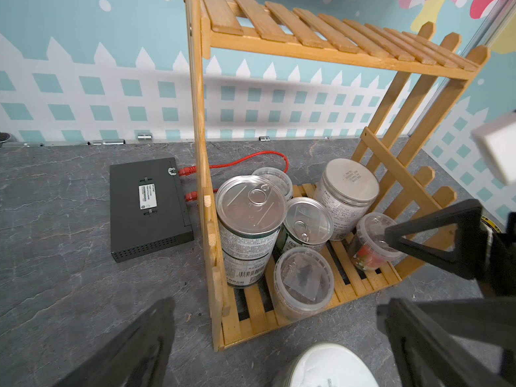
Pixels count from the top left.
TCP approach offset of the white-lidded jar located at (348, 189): 21.0 cm.
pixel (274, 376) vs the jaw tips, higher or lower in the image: Lower.
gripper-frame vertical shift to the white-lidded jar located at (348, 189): 5.2 cm down.
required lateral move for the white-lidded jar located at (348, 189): Right.
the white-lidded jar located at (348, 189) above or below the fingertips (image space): Above.
